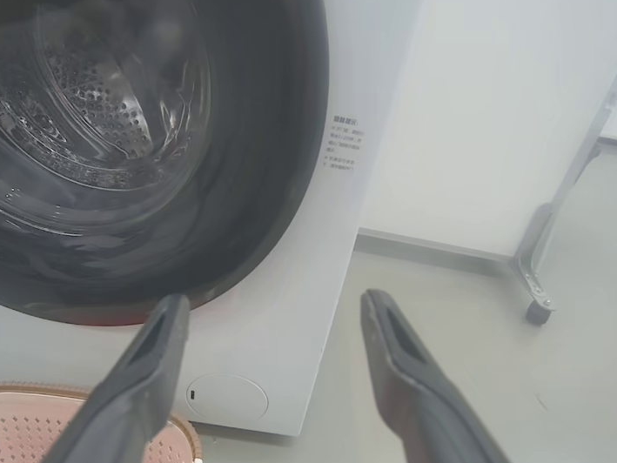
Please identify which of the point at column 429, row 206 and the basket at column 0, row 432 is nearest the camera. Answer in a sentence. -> The basket at column 0, row 432 sits closer.
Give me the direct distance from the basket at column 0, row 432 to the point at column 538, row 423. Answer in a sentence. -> That's roughly 0.789 m.
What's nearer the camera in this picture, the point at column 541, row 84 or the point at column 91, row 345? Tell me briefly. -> Should be the point at column 91, row 345.
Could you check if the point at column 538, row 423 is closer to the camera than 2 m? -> yes
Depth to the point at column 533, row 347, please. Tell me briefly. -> About 0.888 m from the camera.
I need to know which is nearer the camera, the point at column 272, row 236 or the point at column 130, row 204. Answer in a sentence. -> I'd say the point at column 272, row 236.
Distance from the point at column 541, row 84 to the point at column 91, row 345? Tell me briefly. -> About 0.939 m apart.
